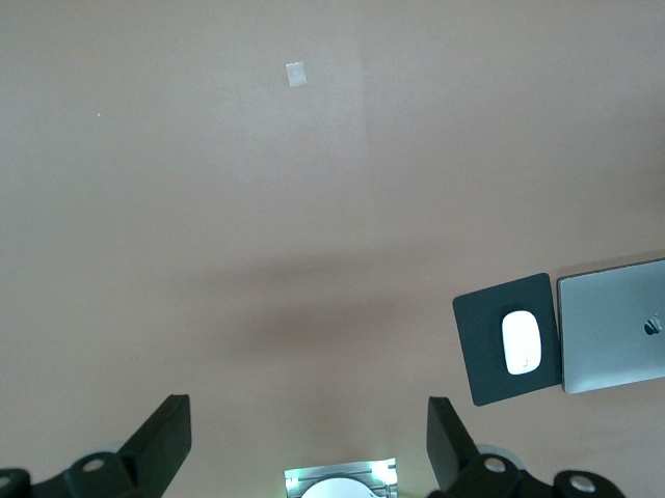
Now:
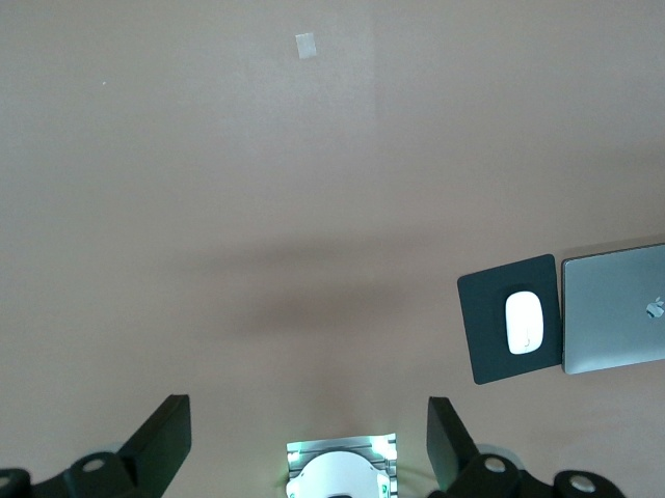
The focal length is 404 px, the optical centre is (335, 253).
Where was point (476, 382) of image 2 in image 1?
[475, 403]
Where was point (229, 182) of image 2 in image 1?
[222, 208]
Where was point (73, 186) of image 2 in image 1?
[68, 215]
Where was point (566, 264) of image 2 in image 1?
[561, 282]
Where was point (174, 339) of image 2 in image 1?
[169, 366]
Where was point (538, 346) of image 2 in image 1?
[537, 365]
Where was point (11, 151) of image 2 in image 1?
[8, 183]
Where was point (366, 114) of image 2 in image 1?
[356, 139]
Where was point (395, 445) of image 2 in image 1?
[395, 470]
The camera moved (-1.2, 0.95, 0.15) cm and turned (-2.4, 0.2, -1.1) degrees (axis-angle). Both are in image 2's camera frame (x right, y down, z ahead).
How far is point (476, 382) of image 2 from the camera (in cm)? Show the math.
In image 1: (475, 403)
Lens distortion: small
Corrected for the turn = (475, 403) rotated by (2.4, -0.2, 1.1) degrees = (469, 386)
Disparity in x = 469 - 476 = -7 px, too small to triangulate
Depth by eye ≈ 69.8 cm
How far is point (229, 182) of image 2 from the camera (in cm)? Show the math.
In image 1: (222, 208)
Lens distortion: small
Corrected for the turn = (222, 208) rotated by (2.4, -0.2, 1.1) degrees = (221, 189)
Disparity in x = 221 - 229 = -8 px, too small to triangulate
Depth by eye ≈ 58.7 cm
